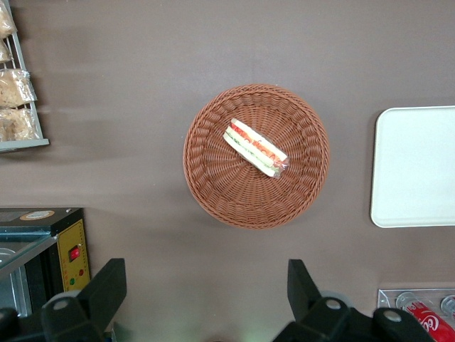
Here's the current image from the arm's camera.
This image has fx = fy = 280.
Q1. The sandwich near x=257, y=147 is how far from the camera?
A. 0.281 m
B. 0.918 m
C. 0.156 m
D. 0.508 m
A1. D.

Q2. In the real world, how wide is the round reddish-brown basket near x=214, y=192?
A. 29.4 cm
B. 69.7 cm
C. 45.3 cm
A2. A.

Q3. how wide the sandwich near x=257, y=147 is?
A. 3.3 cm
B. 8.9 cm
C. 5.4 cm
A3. C.

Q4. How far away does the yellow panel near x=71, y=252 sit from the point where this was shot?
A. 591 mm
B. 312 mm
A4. A.

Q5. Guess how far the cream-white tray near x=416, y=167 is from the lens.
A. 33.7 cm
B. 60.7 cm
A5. B.

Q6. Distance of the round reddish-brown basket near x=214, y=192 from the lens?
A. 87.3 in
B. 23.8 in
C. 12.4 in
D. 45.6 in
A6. B.

